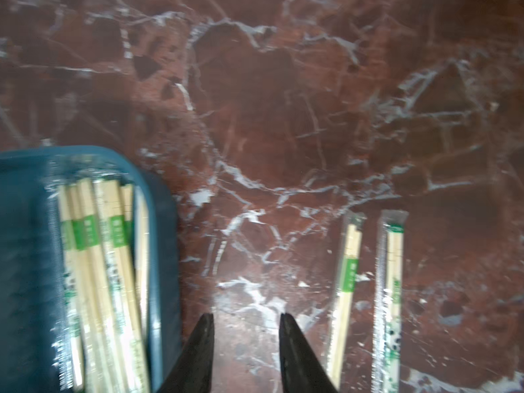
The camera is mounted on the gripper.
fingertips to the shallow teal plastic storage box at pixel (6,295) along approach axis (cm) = 7.7
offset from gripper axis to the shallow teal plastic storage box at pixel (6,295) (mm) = left: 214, down: 77
